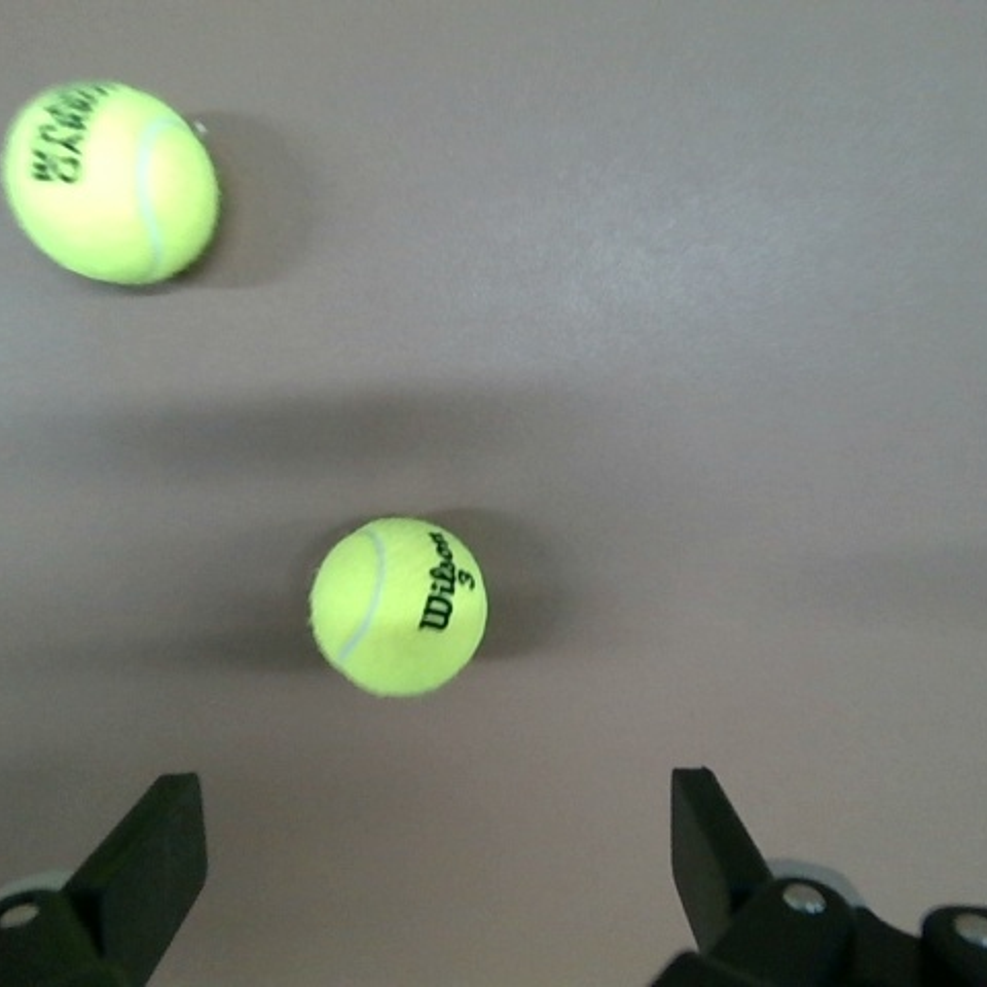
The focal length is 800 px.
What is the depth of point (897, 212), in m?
0.310
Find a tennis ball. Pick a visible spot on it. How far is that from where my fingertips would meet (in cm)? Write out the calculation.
Where the fingertips would meet: at (437, 786), depth ≈ 16.4 cm
Tennis ball: at (107, 179), depth ≈ 25.7 cm
Ahead = object depth − fingertip depth = 25.7 − 16.4 = 9.3 cm
Right of the fingertips ≈ -11.4 cm
Down from the fingertips ≈ -16.3 cm
Distance = √(ahead² + right² + down²) = √(9.3² + (-11.4)² + (-16.3)²) = 22.0 cm
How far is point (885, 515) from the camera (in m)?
0.334
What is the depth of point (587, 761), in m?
0.360
